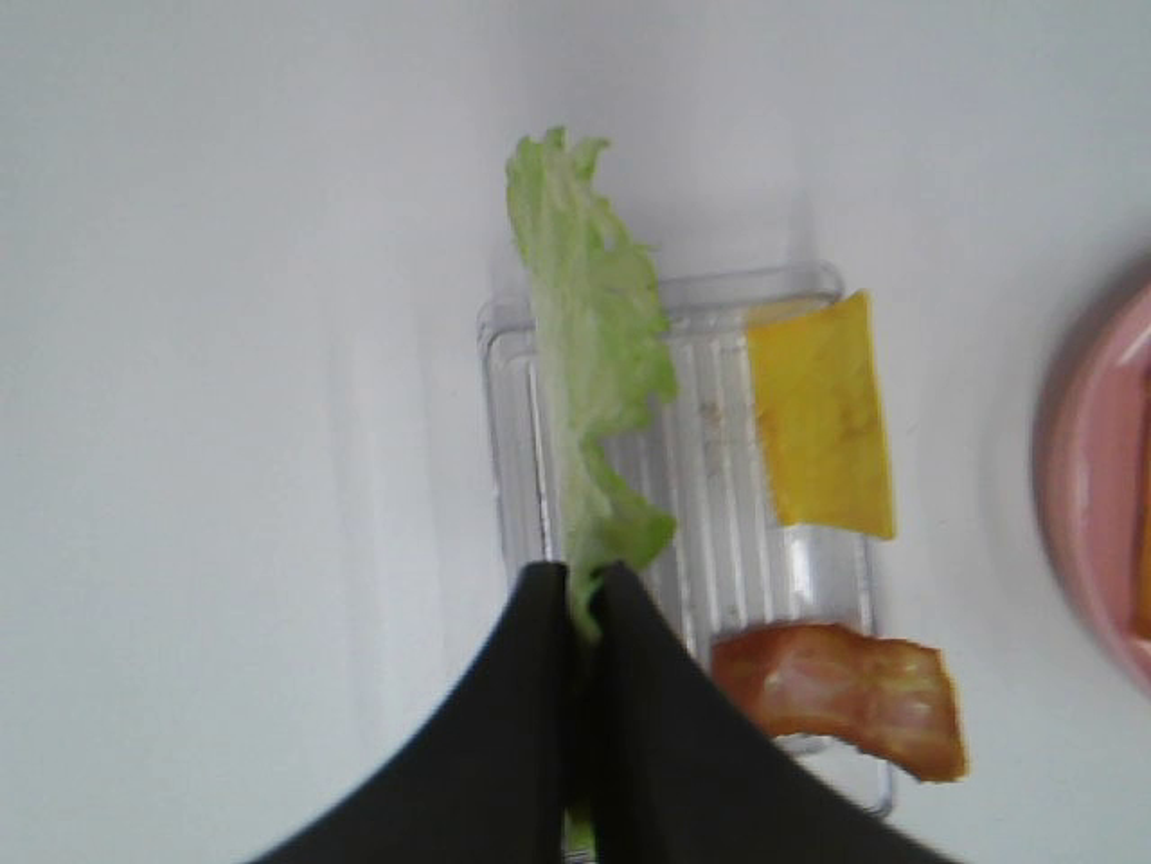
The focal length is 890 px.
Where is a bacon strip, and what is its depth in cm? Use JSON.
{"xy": [817, 679], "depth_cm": 35.4}
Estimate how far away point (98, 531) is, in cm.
35.1
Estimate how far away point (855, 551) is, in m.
0.370
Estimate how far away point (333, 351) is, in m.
0.357
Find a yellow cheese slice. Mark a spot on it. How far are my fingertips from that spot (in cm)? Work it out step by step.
Where the fingertips would meet: pixel (571, 625), depth ≈ 12.1 cm
Yellow cheese slice: pixel (813, 368), depth ≈ 33.0 cm
Forward = object depth - fingertip depth = 33.0 - 12.1 = 20.9 cm
Right of the fingertips ≈ 9.0 cm
Down from the fingertips ≈ -4.1 cm
Distance = sqrt(forward^2 + right^2 + down^2) = sqrt(20.9^2 + 9.0^2 + (-4.1)^2) = 23.1 cm
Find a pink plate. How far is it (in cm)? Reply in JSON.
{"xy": [1092, 459], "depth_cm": 36.8}
